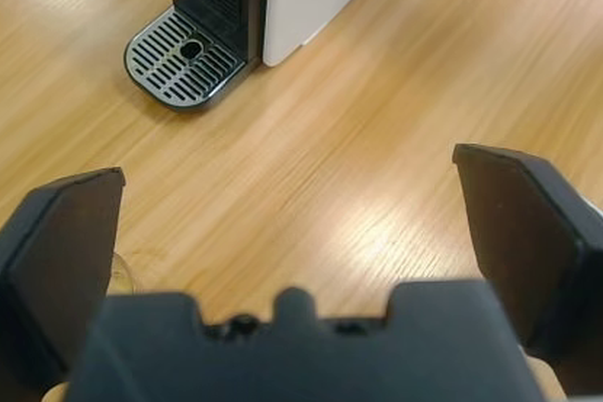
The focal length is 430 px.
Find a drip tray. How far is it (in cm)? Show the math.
Position in the image: (176, 63)
Opposite edges: (140, 33), (218, 94)
Apparent span = sqrt((218 - 140)**2 + (94 - 33)**2) = 99 px
Actual span ~ 8.3 cm
Distance = focal length * actual span / apparent span = 430 * 8.3 / 99 = 36.1 cm
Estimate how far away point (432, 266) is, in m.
0.352
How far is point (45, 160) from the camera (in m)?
0.345
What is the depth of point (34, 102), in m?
0.359
